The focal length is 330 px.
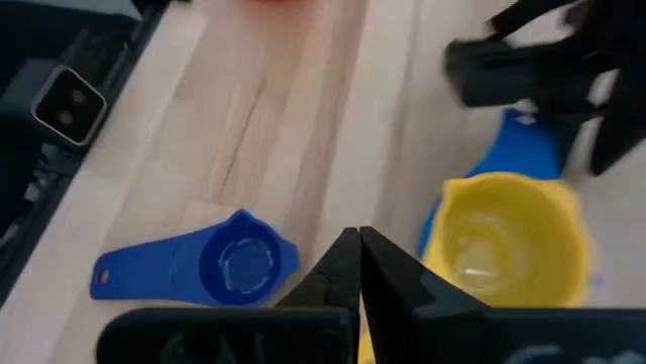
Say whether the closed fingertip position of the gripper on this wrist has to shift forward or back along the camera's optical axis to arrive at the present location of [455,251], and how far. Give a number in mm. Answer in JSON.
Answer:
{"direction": "forward", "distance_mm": 84}

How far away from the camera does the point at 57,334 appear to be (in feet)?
0.643

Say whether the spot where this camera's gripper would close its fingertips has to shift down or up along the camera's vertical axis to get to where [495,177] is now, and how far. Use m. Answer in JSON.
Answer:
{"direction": "up", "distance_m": 0.022}

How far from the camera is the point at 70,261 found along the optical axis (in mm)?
213

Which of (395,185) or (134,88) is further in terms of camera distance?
(134,88)

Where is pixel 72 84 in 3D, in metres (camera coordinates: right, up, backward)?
(-0.173, 0.069, -0.221)

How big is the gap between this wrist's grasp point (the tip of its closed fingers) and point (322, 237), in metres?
0.109

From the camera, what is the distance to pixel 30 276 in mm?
210

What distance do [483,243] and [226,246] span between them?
15.6cm

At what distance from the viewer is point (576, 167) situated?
0.232m

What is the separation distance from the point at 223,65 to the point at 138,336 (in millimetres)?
274

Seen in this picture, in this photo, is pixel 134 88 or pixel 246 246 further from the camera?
pixel 134 88

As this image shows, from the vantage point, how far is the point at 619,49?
0.523ft

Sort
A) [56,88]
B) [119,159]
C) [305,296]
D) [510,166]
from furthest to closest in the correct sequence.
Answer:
1. [119,159]
2. [56,88]
3. [510,166]
4. [305,296]

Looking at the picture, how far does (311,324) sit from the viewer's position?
3.4cm

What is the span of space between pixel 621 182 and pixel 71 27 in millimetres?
464

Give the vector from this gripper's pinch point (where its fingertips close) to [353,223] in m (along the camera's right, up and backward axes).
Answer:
(0.009, -0.008, -0.110)

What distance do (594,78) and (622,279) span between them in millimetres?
126

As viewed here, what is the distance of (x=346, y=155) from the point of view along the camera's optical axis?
239mm

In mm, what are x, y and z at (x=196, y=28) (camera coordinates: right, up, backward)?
(-116, 140, -291)

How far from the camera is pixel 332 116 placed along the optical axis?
0.827ft

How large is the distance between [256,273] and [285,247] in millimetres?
25

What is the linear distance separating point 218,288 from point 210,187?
0.074 metres

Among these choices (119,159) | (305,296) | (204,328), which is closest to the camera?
(204,328)

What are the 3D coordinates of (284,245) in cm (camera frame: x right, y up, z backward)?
(-2.4, -3.6, -19.3)

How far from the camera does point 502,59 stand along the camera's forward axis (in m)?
0.170

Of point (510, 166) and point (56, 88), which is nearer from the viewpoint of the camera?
point (510, 166)
